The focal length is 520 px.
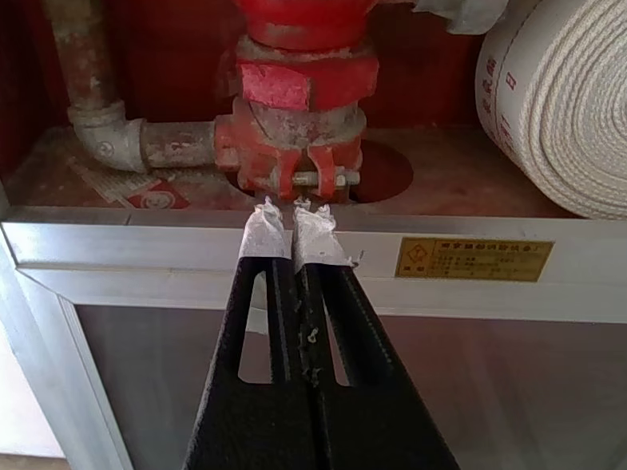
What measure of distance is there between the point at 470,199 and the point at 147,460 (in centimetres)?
41.3

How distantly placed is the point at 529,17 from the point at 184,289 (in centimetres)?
27.8

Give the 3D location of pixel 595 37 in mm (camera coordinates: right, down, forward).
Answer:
(154, -109, 308)

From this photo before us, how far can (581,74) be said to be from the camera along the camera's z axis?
0.319 metres

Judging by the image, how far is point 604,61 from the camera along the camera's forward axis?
31.5 centimetres

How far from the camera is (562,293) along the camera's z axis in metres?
0.369

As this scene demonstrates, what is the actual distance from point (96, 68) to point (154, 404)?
0.295m

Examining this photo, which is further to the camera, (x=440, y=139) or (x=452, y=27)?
(x=440, y=139)

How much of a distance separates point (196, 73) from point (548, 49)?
10.42 inches

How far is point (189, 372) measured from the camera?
426mm

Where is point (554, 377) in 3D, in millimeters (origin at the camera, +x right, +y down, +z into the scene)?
(187, 112, 430)

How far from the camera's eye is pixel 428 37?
0.420 m

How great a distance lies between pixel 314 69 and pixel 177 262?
155 mm

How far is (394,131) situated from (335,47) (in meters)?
0.166

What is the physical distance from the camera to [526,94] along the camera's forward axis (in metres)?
0.323

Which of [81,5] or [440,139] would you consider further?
[440,139]

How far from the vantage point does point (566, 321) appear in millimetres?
389

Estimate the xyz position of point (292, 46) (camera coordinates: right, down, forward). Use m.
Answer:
(-0.014, -0.112, 0.309)

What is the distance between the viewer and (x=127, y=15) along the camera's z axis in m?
0.402

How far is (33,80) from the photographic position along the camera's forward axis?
16.57 inches
